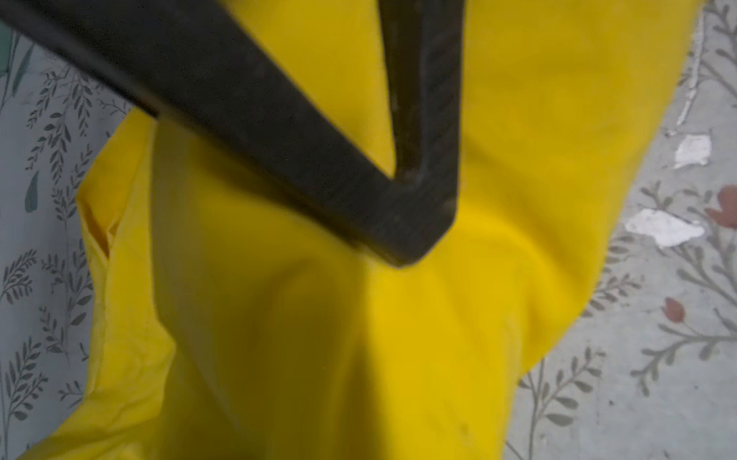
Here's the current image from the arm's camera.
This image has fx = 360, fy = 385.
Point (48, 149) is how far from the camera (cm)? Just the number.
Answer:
19.6
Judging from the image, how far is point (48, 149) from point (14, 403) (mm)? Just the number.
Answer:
128
